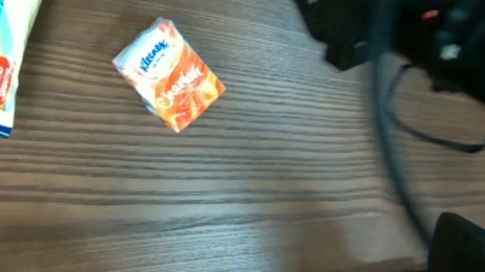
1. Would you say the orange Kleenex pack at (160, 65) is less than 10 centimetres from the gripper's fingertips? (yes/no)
no
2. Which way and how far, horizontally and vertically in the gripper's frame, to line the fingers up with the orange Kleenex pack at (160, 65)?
2.8 centimetres to the left; 6.6 centimetres down
